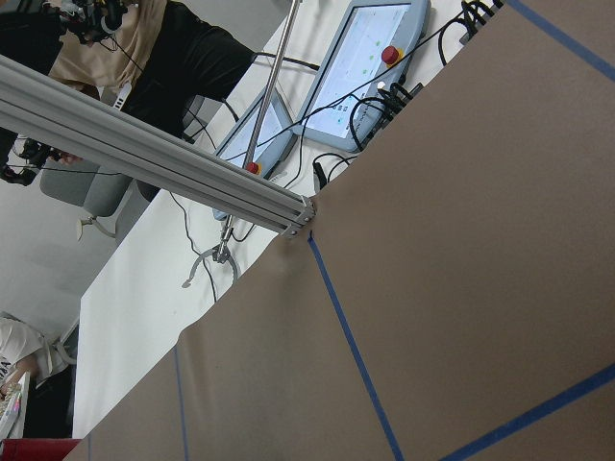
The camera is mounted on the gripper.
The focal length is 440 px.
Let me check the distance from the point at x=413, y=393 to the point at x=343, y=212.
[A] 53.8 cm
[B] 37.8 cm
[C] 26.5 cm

C

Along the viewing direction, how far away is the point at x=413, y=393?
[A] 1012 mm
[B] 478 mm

B

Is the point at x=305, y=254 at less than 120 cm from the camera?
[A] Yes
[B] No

A

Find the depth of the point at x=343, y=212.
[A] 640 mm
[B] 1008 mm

A

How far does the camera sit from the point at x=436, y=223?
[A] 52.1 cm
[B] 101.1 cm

A

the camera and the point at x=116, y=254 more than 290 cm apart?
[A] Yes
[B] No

B

